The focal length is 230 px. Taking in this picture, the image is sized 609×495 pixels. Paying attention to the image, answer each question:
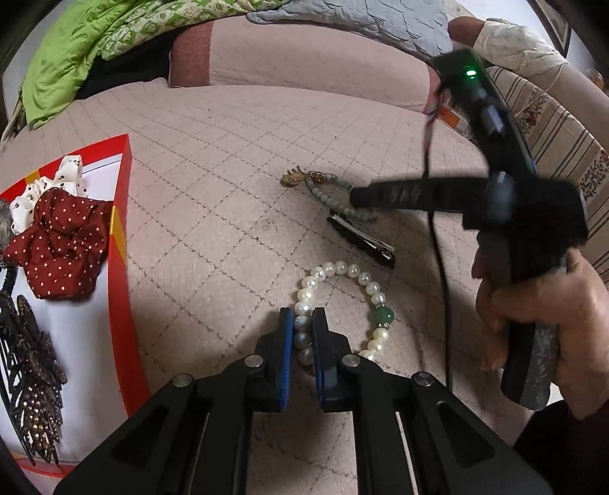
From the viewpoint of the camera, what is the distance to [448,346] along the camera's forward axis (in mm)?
131

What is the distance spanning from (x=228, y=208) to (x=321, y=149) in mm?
144

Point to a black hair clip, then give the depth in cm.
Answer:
(362, 240), 17.2 cm

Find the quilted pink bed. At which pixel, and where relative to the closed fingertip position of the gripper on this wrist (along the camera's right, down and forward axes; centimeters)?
(228, 160), offset (-7.1, -12.5, 7.5)

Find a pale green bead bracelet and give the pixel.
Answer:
(335, 198)

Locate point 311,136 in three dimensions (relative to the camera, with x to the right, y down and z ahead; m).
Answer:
(0.011, -0.150, 0.271)

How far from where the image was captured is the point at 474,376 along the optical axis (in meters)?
0.118

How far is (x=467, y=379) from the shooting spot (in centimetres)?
11.6

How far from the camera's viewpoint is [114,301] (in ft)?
0.269

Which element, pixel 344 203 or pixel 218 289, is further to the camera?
pixel 344 203

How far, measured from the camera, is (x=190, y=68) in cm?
35.1

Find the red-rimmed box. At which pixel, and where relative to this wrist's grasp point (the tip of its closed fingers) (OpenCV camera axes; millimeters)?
[122, 236], offset (-117, -46, -12)

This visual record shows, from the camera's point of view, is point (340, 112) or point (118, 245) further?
point (340, 112)

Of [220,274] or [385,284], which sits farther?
[385,284]

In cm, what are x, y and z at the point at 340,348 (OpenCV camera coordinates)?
(1.5, 3.8, 8.7)

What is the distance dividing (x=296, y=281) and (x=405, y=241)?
4.21 inches

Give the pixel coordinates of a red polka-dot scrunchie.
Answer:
[61,244]

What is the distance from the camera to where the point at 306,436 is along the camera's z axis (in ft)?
0.288

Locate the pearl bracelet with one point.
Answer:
[343,305]

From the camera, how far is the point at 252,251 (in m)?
0.151

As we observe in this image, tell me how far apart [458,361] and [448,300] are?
2.00 inches

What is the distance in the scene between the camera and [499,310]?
0.095m
